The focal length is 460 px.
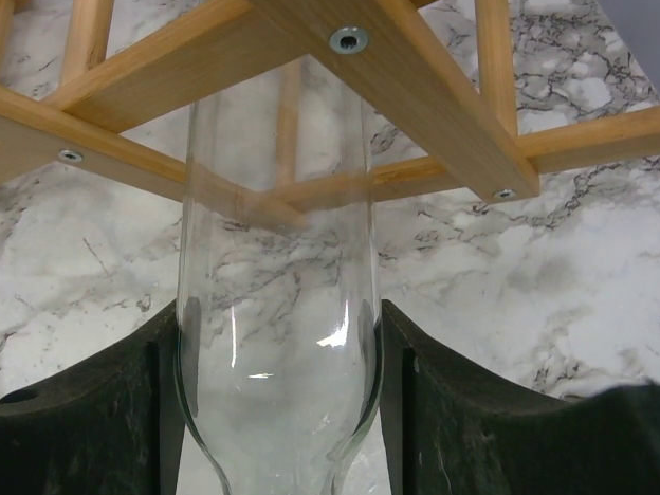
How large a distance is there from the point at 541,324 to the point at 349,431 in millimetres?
178

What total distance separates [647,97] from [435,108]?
0.273 metres

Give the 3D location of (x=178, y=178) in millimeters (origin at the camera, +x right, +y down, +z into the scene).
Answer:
(-56, -25, 166)

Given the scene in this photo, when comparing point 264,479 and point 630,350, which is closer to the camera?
point 264,479

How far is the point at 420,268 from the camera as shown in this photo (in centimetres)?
25.1

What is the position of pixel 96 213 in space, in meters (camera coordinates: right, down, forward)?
(-0.118, -0.017, 0.224)

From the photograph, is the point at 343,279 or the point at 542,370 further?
the point at 542,370

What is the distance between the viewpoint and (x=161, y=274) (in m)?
0.224

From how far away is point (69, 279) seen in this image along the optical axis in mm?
214

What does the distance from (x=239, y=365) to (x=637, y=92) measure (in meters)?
0.322

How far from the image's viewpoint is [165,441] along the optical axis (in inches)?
4.07

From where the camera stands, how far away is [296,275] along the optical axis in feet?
0.398

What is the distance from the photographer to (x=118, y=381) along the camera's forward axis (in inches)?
3.16

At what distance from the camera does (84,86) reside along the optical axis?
12.6 centimetres

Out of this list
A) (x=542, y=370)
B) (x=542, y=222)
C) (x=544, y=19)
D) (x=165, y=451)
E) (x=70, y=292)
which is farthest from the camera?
(x=544, y=19)

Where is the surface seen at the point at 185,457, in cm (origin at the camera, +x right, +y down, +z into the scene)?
(-6.7, 9.8, 20.8)

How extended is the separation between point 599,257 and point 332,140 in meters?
0.214

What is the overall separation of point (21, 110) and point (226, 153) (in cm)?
5.8

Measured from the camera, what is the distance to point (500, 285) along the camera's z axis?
0.849ft

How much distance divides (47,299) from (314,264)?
0.521ft

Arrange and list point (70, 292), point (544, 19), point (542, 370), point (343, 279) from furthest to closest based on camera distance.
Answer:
point (544, 19) → point (542, 370) → point (70, 292) → point (343, 279)

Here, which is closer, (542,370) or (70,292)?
(70,292)

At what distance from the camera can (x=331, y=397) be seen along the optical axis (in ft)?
0.388
